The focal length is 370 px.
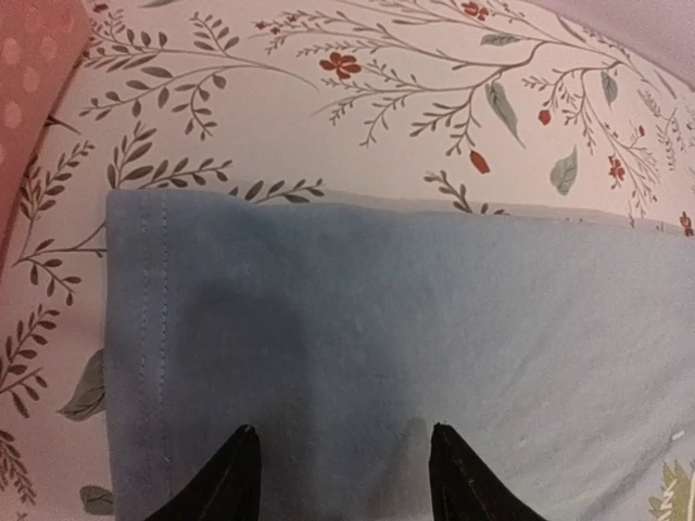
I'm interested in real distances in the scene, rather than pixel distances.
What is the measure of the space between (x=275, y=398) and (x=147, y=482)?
50 millimetres

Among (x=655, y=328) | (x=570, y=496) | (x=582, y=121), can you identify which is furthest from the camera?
(x=582, y=121)

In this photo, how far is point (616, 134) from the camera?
0.16 m

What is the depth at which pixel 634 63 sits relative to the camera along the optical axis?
185 mm

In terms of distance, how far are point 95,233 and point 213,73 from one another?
0.240 ft

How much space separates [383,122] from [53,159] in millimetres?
125

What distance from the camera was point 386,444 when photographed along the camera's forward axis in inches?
4.01

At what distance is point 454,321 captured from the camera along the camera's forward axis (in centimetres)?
11.5

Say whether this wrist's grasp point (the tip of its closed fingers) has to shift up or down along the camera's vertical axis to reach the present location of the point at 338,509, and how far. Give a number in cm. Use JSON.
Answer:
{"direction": "down", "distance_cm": 2.5}

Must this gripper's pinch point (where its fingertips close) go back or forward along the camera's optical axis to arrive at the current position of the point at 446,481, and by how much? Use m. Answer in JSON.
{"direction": "back", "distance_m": 0.017}

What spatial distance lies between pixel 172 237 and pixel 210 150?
0.03 metres

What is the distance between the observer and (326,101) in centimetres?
12.8

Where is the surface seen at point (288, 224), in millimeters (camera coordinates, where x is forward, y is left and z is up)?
(114, 17, 10)

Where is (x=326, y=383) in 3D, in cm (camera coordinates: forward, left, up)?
(10.4, 0.5, -3.8)

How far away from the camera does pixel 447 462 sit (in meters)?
0.08

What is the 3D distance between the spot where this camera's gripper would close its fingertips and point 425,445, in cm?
2.8

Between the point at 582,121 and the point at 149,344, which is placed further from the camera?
the point at 582,121

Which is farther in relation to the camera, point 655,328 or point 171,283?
point 655,328

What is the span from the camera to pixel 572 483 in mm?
106

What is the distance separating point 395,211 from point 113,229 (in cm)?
9.3

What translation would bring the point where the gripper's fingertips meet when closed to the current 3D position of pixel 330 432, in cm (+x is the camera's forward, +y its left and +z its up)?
(0.7, 0.4, 0.0)

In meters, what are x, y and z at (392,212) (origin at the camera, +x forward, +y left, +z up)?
(0.120, -0.016, 0.014)

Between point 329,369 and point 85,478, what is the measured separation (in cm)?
8.9

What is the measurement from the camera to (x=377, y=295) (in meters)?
0.11

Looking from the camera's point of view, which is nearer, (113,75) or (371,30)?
(113,75)

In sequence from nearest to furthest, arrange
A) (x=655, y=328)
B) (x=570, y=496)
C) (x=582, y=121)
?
(x=570, y=496)
(x=655, y=328)
(x=582, y=121)

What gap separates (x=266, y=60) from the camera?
0.13 metres
